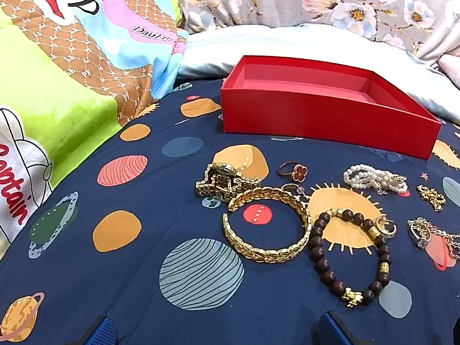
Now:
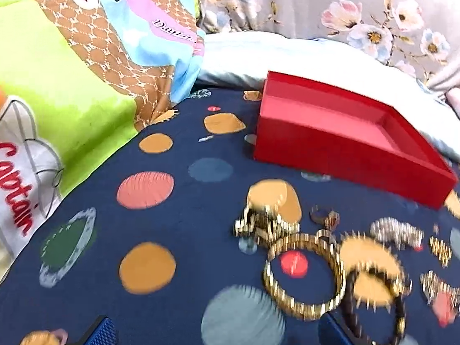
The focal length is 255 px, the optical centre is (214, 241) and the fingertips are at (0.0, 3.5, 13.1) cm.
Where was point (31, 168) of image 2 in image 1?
[22, 165]
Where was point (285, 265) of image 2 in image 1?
[247, 215]
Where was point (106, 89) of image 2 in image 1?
[86, 92]
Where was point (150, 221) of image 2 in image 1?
[123, 194]
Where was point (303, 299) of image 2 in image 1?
[265, 245]
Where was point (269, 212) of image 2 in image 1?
[230, 170]
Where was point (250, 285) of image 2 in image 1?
[211, 236]
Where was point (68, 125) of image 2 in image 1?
[50, 124]
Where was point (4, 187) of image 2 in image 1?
out of view
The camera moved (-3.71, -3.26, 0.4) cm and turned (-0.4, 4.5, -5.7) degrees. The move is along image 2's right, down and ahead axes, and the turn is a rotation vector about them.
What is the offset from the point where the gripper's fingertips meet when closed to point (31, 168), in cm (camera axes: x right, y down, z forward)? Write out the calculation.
In image 1: (22, 165)
Lens distortion: too large to triangulate
Estimated depth ≈ 16.3 cm
Right of the camera ≈ -14.9 cm
Down from the camera ≈ -5.9 cm
Offset = (right, down, depth) - fingertips = (-14.9, -5.9, 16.3) - (0.0, 3.5, 13.1) = (-14.9, -9.4, 3.2) cm
Between the fingers? no
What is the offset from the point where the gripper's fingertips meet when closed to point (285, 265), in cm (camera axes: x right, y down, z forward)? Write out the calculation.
In image 1: (247, 215)
Lens distortion: small
With the camera's turn undone = (247, 215) rotated by (0.4, -4.5, 5.7) degrees = (229, 216)
Disparity in x = 229 - 285 = -56 px
Pixels from centre = 229 - 214 = 15 px
Depth = (focal length · move right - pixels from centre · move ahead) / disparity = (255 · (-3.71) - 15 · 0.4) / (-56) = (-946.05 - 6) / (-56) = -952.05 / (-56) = 17.0 cm
Right of the camera ≈ 4.9 cm
Down from the camera ≈ 1.6 cm
Offset = (right, down, depth) - fingertips = (4.9, 1.6, 17.0) - (0.0, 3.5, 13.1) = (4.9, -1.9, 3.9) cm
Between the fingers? no
